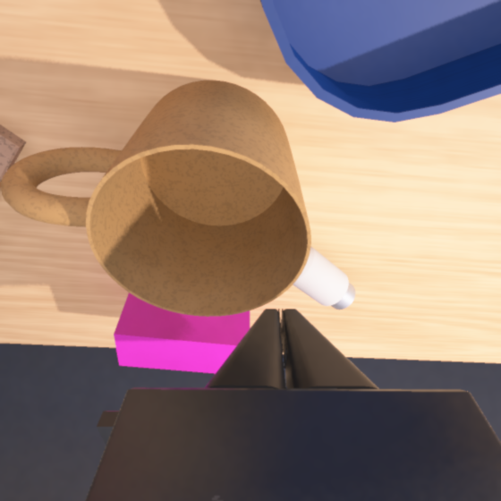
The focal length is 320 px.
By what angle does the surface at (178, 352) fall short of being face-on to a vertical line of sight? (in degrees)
0
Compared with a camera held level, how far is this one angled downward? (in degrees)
48
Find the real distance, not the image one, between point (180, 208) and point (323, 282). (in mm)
86
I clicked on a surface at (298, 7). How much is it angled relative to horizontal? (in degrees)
0
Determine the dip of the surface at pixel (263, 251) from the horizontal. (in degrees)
90
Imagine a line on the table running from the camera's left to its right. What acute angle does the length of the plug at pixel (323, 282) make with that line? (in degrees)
43
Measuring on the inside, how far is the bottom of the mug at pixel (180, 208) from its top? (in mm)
57
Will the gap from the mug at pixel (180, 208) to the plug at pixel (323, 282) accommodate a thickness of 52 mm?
No.
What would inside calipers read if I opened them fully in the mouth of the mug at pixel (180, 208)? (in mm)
68
